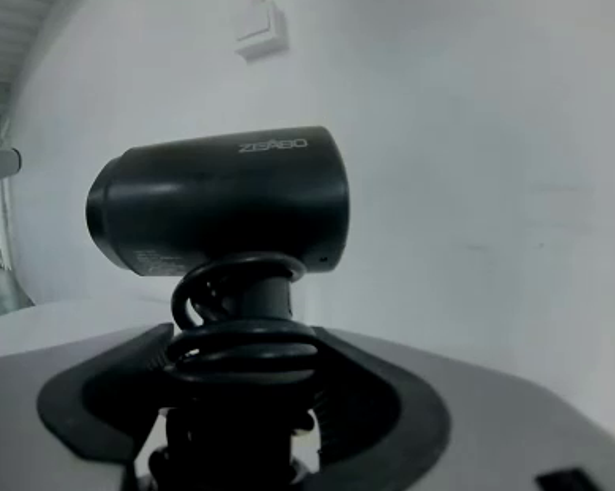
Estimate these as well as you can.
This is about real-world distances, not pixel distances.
The estimated distance from the point at (26, 245) to the point at (264, 196) is 240.4 cm.
Of the point at (149, 93) and the point at (26, 245), the shallower in depth is the point at (149, 93).
In the real scene, the point at (440, 217) and the point at (288, 163) are separated by 32.6 cm, point to point.
Measured in 3D, the distance from the point at (209, 78) to the point at (166, 21) is 26.4 cm.
The photo places the point at (440, 217) at a depth of 35.4 cm.
The distance between the camera and the point at (166, 21) comes out to 37.8 cm.
